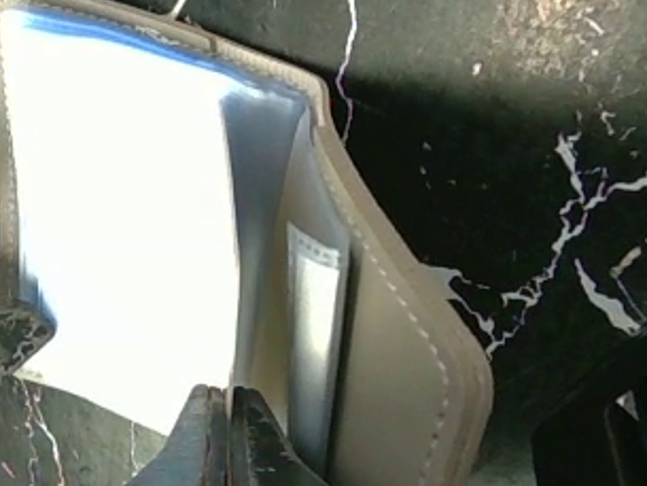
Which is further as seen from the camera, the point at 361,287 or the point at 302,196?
the point at 302,196

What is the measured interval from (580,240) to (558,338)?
0.018 m

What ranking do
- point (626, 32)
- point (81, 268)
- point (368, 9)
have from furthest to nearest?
point (81, 268) → point (368, 9) → point (626, 32)

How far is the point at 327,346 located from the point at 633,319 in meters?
0.046

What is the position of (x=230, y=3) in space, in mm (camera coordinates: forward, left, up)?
(153, 17, 43)

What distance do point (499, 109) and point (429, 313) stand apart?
0.128ft

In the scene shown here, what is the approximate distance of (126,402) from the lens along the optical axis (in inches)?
8.04

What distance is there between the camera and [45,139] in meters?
0.171

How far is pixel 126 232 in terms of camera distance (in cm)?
17.4

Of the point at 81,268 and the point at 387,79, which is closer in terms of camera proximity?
the point at 387,79

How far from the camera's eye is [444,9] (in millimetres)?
130

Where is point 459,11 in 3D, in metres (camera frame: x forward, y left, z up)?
(0.128, -0.020, 0.034)

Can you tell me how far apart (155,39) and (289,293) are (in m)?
0.057

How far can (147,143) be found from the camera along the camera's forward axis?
0.161 m

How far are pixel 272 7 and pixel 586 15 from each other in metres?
0.054

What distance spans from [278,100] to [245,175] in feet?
0.049

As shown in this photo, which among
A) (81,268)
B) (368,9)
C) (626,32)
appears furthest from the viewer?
(81,268)

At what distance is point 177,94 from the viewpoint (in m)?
0.155

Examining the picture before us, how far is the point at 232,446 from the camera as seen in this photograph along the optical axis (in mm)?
112

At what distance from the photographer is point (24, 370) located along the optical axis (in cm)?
21.2

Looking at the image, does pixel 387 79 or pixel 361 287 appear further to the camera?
pixel 387 79

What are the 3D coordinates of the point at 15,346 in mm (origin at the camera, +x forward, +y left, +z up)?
(193, 74, -25)

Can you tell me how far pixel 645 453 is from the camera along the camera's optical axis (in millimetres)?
102
